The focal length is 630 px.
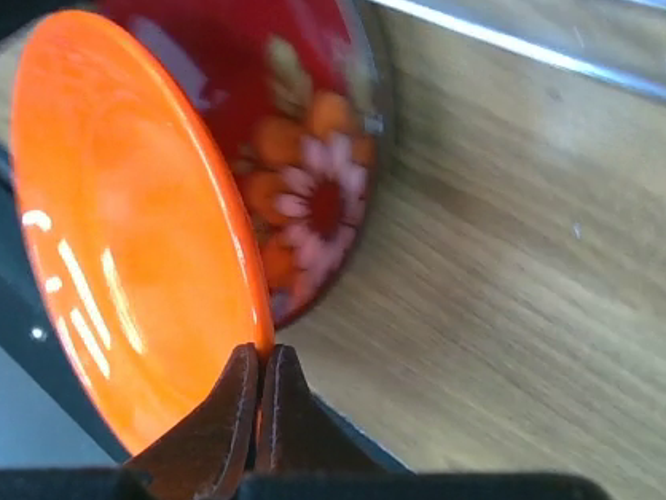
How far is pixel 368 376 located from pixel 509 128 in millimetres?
114

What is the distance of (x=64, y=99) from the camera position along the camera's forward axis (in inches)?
7.33

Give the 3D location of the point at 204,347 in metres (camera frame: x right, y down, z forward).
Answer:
(-0.038, 0.029, 0.182)

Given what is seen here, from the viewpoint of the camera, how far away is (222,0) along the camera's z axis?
8.18 inches

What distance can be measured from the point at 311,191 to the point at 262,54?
4.7 centimetres

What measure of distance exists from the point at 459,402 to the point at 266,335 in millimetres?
125

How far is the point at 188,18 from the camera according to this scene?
21.2 cm

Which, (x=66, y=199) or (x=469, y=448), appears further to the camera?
(x=469, y=448)

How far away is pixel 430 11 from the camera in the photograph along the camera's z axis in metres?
0.200

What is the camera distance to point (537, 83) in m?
0.189

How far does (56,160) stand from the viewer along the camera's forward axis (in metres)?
0.203

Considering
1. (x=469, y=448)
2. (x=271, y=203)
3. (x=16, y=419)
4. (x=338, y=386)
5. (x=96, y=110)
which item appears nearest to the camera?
(x=96, y=110)

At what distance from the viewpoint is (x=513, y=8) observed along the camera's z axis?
187 millimetres

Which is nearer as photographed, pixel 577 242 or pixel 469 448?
pixel 577 242

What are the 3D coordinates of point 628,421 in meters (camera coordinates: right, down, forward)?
(0.094, 0.055, 0.203)

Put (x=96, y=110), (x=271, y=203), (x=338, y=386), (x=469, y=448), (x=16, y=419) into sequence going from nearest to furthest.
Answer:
(x=96, y=110) → (x=271, y=203) → (x=469, y=448) → (x=338, y=386) → (x=16, y=419)

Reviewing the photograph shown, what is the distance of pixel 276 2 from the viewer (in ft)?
0.661

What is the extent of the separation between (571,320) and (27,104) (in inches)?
7.33

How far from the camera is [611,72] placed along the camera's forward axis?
17.8 centimetres

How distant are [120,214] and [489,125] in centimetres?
12.1

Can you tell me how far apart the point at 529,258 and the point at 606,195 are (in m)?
0.031

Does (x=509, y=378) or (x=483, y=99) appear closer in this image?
(x=483, y=99)

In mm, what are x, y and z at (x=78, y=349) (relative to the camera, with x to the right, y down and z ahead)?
(-91, 36, 217)
